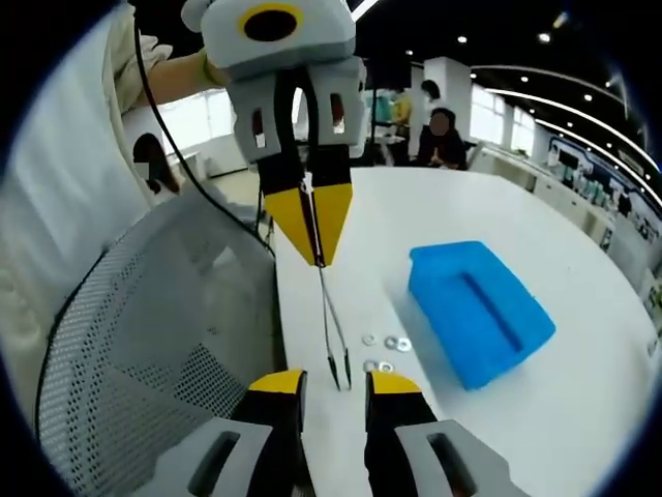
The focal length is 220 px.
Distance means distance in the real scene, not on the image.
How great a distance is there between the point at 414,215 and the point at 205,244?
0.39 meters

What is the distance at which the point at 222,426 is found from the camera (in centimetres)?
4.7

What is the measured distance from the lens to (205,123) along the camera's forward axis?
289.6cm

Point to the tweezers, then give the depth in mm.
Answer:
(333, 312), 235 mm

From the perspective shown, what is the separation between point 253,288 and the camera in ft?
0.90

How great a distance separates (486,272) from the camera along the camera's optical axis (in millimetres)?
241

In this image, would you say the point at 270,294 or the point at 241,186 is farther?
the point at 241,186

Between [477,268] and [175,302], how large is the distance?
0.37 meters

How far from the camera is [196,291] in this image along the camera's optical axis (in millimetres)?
201

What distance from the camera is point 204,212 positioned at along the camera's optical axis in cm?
22.0

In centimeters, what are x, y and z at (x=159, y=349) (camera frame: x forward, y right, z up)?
(13.2, -14.9, -7.1)

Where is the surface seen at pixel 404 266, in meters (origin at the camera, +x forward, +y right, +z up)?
(0.301, 0.102, -0.001)

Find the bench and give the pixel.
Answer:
(445,208)

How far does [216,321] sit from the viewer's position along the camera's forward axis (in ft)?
0.70

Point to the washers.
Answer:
(370, 367)

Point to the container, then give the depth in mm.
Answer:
(477,312), 225 mm

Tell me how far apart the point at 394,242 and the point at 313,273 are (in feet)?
0.48

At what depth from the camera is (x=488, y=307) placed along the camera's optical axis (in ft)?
0.74

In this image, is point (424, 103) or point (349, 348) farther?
point (424, 103)

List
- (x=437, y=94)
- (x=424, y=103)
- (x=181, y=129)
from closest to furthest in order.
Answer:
(x=437, y=94), (x=181, y=129), (x=424, y=103)

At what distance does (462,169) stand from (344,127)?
6.928ft
